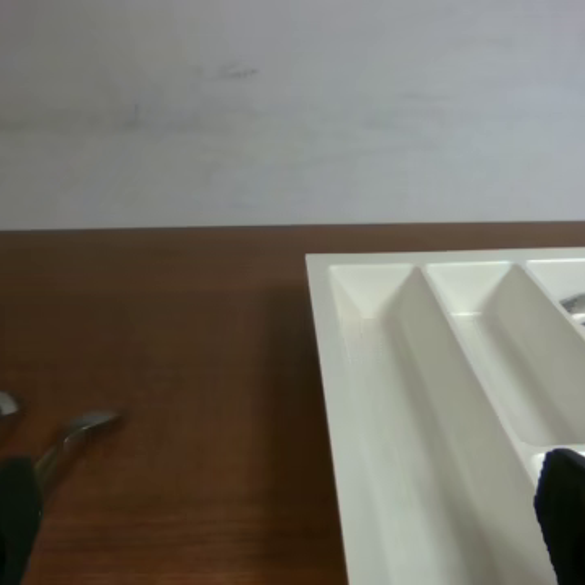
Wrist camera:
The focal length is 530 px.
Query: Left or right: which way must the jaws travel to line up with the utensil at [0, 405]? Return JSON.
Result: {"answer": "left"}
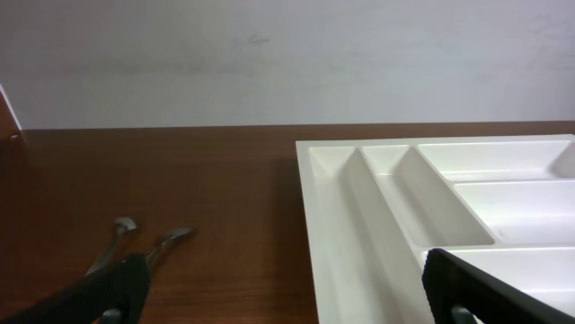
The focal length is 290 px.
Query: Left or right: which way must the jaws travel to line up with the tray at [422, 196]? Return JSON.
Result: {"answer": "right"}
